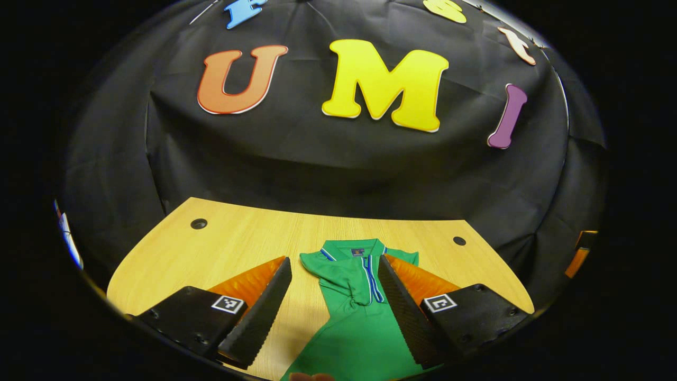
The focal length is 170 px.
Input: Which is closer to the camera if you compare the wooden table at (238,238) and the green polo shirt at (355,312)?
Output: the green polo shirt
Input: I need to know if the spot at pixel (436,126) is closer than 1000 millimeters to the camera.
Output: yep
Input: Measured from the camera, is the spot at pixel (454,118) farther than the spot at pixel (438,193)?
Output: nope
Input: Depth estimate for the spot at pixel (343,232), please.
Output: roughly 475 millimeters
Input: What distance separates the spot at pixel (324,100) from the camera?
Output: roughly 380 millimeters
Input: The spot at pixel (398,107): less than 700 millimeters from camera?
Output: yep
